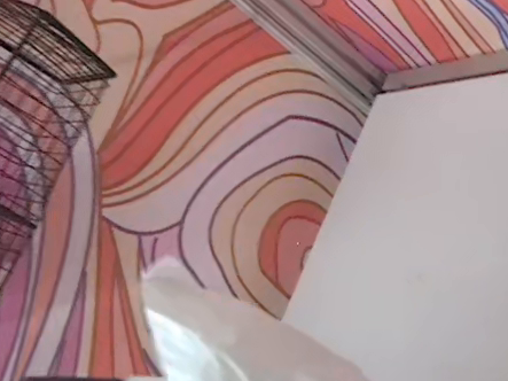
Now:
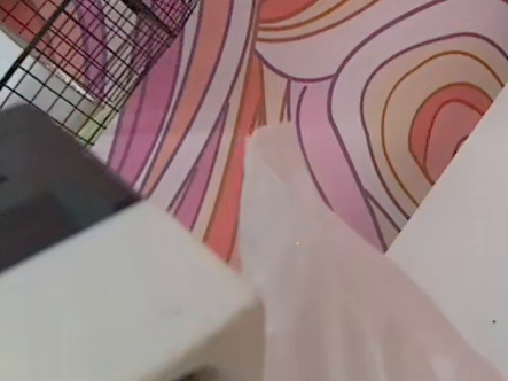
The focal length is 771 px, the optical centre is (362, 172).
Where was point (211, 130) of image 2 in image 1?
[73, 300]
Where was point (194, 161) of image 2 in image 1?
[62, 332]
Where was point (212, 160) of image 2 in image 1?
[80, 326]
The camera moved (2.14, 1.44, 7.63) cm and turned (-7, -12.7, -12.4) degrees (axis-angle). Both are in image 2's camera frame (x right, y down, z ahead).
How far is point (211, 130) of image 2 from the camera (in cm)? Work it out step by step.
Match in image 1: (73, 300)
Lens distortion: small, but non-square pixels can throw off triangulation
Estimated depth ≈ 66.4 cm
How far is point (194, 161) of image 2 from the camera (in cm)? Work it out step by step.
Match in image 1: (62, 332)
Lens distortion: small, but non-square pixels can throw off triangulation
Estimated depth ≈ 66.1 cm
